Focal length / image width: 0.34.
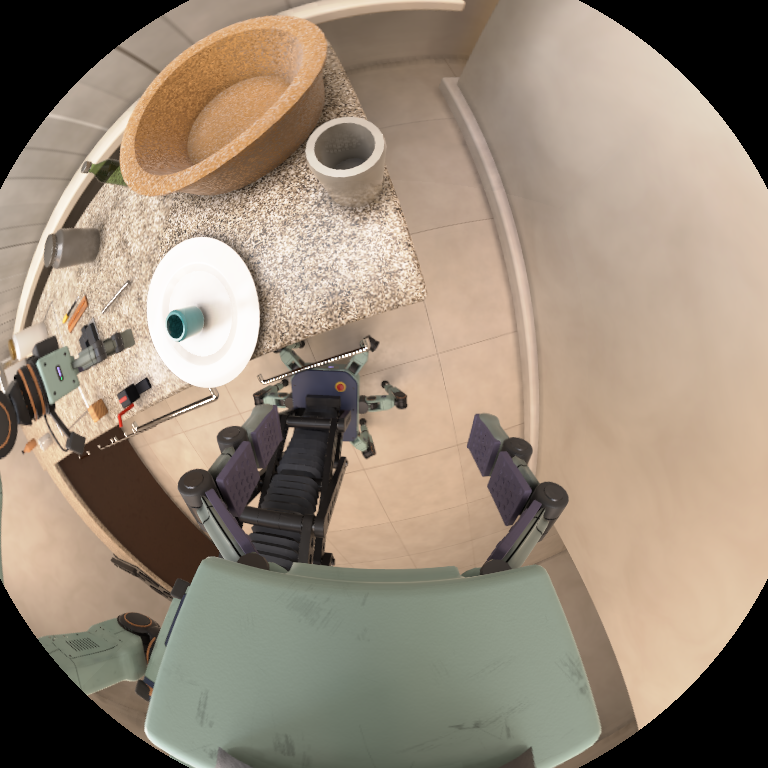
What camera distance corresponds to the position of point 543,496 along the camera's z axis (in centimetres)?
7.6

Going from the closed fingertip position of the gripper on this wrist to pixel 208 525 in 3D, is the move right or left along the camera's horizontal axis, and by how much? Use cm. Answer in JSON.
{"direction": "left", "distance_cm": 5.4}

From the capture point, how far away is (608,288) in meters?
0.585

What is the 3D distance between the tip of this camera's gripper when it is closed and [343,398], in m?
1.036

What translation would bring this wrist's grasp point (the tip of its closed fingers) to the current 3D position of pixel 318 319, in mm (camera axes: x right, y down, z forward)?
(-107, -133, 284)

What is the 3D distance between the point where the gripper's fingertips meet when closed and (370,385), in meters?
1.320

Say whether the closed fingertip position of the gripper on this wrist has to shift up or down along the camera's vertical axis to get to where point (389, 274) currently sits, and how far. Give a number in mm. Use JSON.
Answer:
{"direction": "up", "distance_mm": 201}

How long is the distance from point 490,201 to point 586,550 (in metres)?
1.960

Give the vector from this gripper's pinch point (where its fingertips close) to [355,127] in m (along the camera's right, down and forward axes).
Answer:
(-0.029, -0.326, 0.060)

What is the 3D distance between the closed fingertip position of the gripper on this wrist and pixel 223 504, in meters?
0.087

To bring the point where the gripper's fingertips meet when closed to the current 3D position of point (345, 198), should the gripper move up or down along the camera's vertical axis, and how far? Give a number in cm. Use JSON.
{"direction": "up", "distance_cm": 28.4}

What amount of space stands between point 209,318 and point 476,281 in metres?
1.231

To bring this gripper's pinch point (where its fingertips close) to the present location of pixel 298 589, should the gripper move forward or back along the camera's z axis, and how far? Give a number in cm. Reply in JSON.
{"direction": "back", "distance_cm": 10.2}

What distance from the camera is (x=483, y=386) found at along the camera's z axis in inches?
57.94

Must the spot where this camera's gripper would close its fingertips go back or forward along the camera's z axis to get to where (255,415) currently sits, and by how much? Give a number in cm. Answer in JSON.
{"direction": "back", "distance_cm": 2.0}

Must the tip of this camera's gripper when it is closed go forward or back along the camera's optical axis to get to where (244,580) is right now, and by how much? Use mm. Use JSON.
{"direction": "back", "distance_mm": 103}

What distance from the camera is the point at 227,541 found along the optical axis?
56mm

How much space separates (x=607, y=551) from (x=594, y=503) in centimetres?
27.5

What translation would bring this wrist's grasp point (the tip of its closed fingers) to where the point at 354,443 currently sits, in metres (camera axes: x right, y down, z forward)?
(-0.147, 0.283, 1.167)

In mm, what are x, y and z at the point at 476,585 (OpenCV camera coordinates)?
(18, 40, 38)
